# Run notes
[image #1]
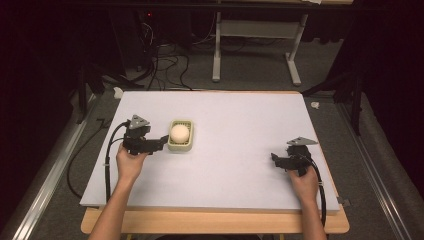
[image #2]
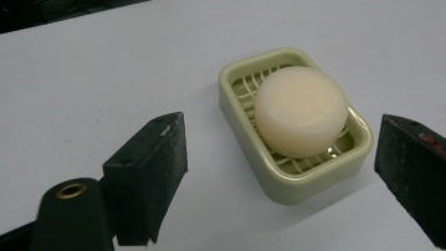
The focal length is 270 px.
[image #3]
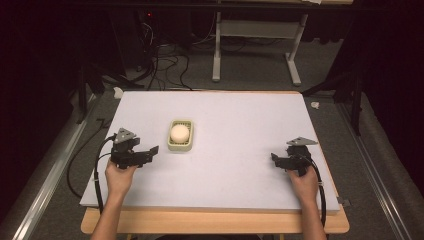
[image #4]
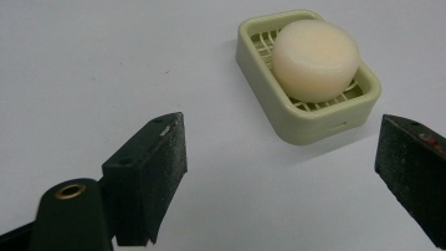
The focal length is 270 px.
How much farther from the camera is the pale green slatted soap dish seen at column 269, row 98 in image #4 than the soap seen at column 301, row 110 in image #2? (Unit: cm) 3.0 cm
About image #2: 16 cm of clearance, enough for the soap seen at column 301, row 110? yes
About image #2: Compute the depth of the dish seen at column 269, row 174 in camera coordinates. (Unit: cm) 17.8 cm
